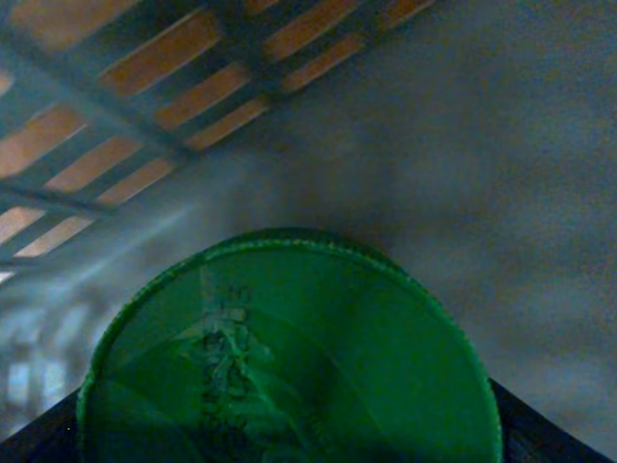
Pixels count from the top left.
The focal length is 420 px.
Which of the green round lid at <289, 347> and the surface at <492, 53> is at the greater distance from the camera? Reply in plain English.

The surface at <492, 53> is the more distant one.

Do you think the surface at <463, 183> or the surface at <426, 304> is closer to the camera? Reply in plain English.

Looks like the surface at <426, 304>.

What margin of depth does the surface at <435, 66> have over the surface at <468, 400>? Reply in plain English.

Depth difference is 8.7 cm.

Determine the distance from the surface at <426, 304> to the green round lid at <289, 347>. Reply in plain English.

About 2.2 cm.

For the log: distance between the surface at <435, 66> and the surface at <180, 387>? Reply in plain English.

About 13.8 cm.

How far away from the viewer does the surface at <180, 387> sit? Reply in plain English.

Looks like 6.3 cm.

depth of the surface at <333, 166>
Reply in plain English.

Roughly 15.6 cm.

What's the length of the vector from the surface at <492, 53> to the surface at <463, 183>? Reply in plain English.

Around 4.7 cm, point to point.

